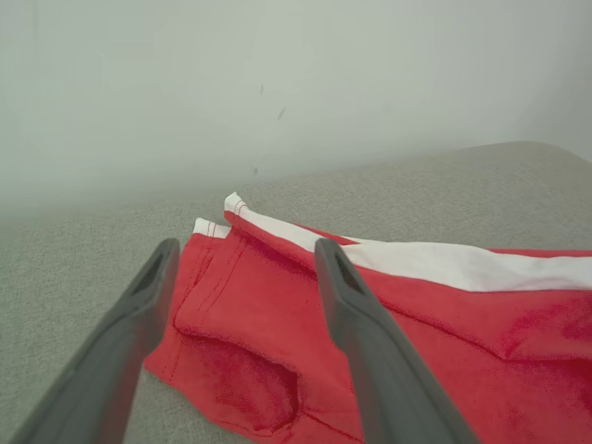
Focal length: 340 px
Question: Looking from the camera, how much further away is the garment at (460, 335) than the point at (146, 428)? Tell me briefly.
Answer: 67 millimetres behind.

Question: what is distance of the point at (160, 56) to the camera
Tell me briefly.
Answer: Close to 336 millimetres.

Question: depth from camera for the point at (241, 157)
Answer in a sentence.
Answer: I'd estimate 472 millimetres.

